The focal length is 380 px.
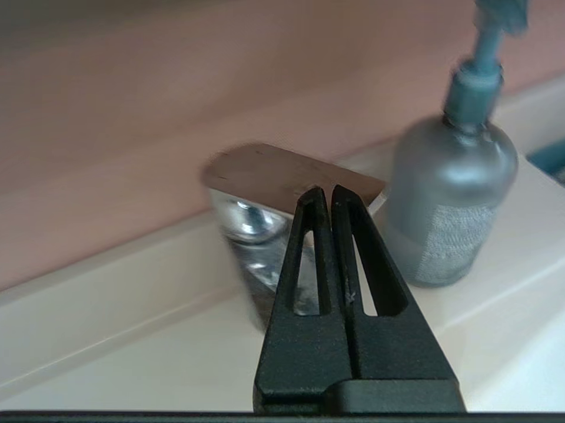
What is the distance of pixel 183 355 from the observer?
327 millimetres

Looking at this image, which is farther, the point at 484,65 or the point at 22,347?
the point at 22,347

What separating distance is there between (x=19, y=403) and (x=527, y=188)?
48.1cm

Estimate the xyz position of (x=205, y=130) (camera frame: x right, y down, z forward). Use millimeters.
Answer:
(-55, -57, 273)

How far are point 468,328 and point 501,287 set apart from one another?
0.042m

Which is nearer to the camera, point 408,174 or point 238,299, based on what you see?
point 408,174

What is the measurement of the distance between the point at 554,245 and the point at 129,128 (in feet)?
1.131

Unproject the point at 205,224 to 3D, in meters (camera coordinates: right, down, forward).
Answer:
(-0.064, 0.010, 0.317)

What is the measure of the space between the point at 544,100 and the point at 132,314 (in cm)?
42.0

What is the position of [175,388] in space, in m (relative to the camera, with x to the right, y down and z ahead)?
(-0.088, 0.144, 0.310)

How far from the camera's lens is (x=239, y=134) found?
0.286m

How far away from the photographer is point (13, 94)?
207mm

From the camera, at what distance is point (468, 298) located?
0.935 feet

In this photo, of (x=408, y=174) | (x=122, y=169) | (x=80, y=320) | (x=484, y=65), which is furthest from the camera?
(x=80, y=320)

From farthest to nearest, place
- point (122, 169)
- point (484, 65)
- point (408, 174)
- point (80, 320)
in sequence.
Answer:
point (80, 320) → point (122, 169) → point (408, 174) → point (484, 65)

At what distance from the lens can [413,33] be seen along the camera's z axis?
28.1cm

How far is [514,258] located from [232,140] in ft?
0.810

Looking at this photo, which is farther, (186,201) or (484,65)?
(186,201)

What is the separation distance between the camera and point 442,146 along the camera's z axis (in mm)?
203

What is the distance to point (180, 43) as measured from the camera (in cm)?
22.3

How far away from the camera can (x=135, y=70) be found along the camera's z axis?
0.224 meters

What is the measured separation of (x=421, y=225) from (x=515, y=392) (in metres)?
0.217

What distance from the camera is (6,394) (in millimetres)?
327
